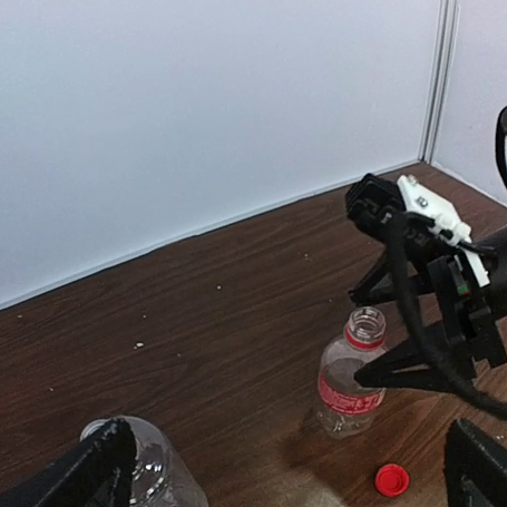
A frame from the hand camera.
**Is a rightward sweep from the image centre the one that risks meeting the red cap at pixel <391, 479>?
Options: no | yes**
yes

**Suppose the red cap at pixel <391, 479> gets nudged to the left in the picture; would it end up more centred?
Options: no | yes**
yes

